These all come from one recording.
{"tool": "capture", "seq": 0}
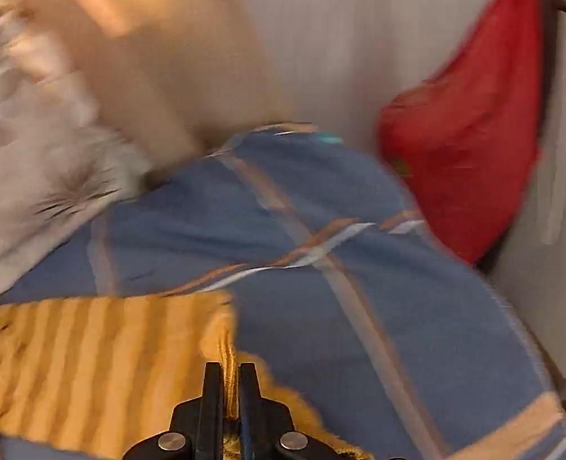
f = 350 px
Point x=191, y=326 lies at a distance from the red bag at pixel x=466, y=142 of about 37.4 centimeters.
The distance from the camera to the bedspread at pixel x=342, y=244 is 26.7 centimeters.
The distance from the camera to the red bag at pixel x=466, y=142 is 37.6 centimeters.
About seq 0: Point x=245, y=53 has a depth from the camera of 34.9 centimeters.
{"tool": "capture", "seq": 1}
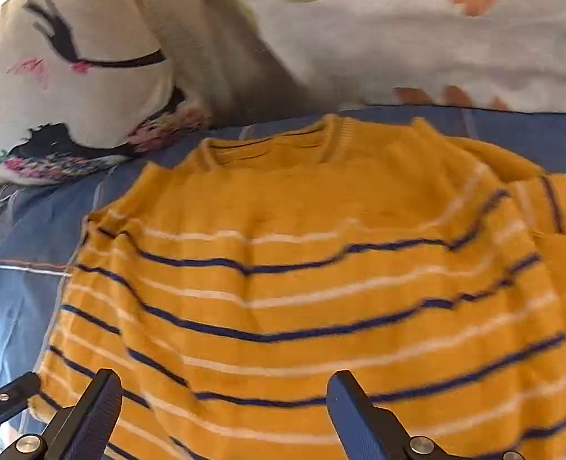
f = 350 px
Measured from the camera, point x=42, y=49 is 19.2 centimeters away.
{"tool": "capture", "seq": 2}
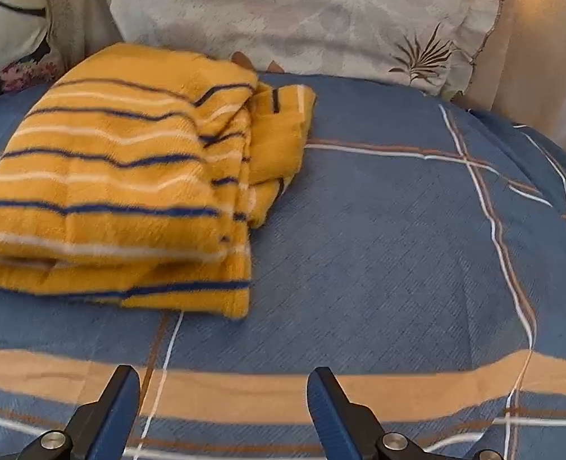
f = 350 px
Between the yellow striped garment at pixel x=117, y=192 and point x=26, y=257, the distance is 7.4 centimeters.
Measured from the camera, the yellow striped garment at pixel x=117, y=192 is 16.0 centimeters away.
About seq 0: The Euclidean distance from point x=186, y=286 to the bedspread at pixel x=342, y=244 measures 12.9 centimeters.
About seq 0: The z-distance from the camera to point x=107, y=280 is 28.3 centimeters.
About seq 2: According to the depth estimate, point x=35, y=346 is 14.9 centimeters from the camera.
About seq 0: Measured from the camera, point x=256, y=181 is 31.9 centimeters away.
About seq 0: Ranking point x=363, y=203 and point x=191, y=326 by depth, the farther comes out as point x=363, y=203.
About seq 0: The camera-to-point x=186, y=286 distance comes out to 26.8 centimeters.
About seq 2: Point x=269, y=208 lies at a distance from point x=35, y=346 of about 17.3 centimeters.
